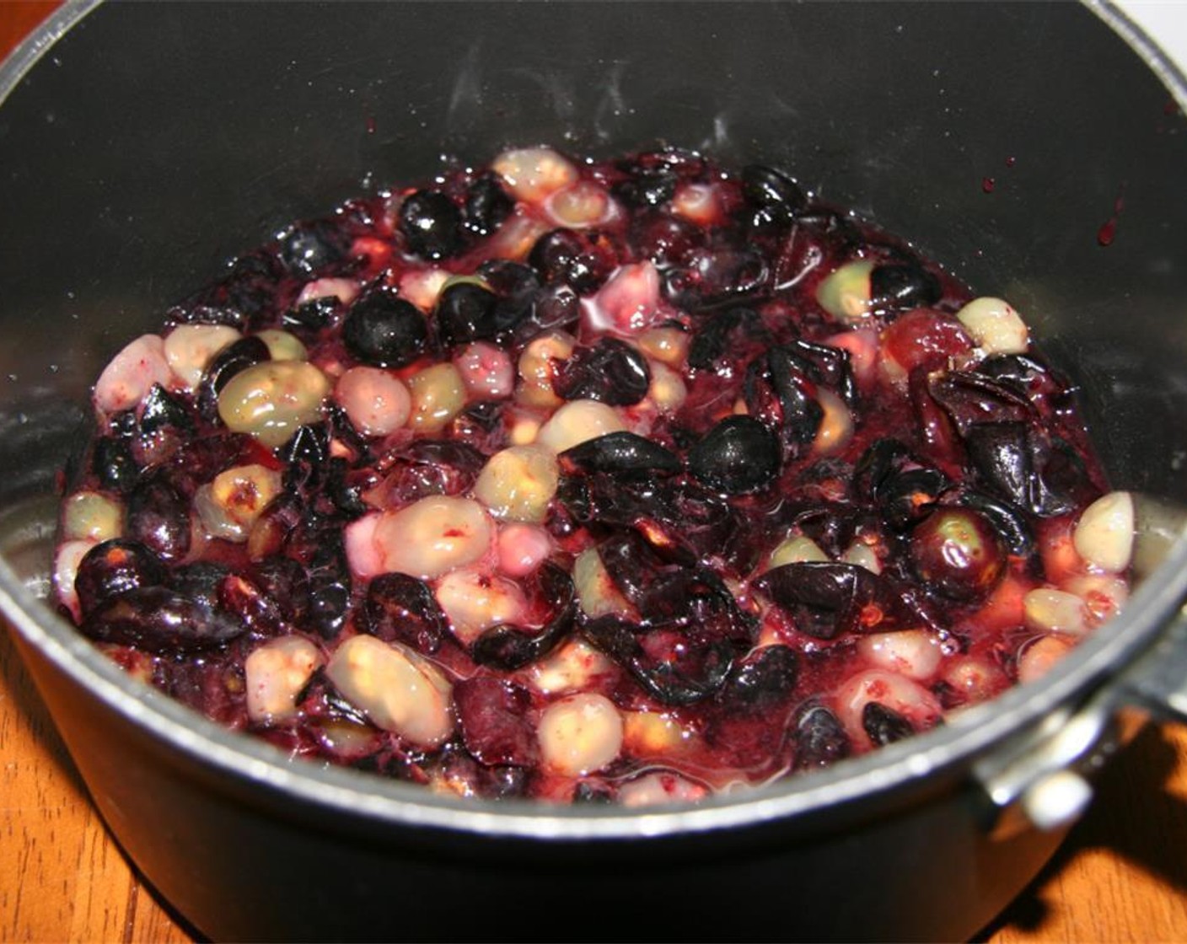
The span of the dark purple grape at column 160, row 622 along its longest direction is 0.9 inches.
The distance between the lens and the dark purple grape at column 160, row 622 is 13.1 inches.
